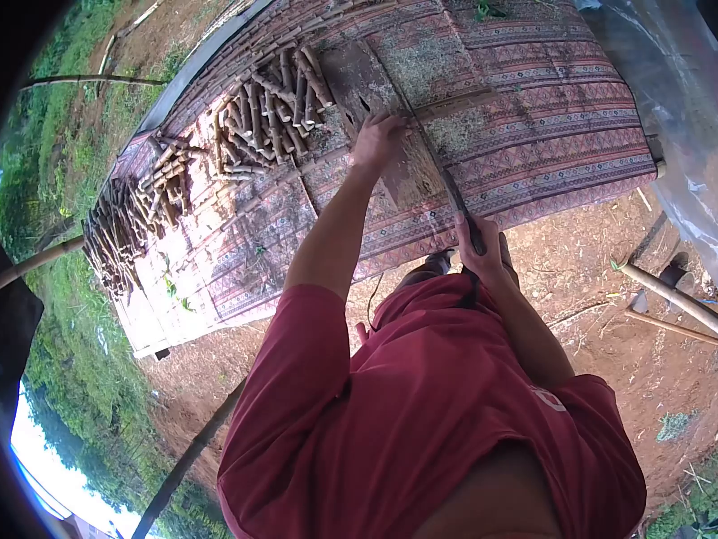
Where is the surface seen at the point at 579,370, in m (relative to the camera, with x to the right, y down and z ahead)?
(1.330, 0.632, 1.209)

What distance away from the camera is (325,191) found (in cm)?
61.5

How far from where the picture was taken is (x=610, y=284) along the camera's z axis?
108.9cm

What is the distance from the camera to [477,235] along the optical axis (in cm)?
41.8

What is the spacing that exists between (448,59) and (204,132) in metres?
0.670

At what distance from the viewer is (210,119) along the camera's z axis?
606 millimetres

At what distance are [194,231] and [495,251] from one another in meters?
0.817

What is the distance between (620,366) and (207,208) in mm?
2293

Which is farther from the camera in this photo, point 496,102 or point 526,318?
point 496,102

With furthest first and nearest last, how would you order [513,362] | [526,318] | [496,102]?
1. [496,102]
2. [526,318]
3. [513,362]

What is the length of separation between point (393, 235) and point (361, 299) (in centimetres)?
87.7

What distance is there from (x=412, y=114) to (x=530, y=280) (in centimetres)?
112.5

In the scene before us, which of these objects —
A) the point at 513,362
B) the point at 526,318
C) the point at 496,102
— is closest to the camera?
the point at 513,362

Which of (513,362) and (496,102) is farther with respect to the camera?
(496,102)

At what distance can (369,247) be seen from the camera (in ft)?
2.056

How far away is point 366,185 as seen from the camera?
450 millimetres

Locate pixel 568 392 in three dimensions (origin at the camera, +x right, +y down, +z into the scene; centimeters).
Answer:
(27.9, 16.9, 26.6)

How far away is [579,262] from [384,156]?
128.5 cm

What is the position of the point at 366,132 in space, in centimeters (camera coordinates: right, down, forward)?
(0.7, -24.8, 46.1)

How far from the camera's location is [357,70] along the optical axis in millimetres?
485

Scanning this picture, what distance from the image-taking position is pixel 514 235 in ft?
3.868

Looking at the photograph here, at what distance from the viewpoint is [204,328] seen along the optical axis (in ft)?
2.739
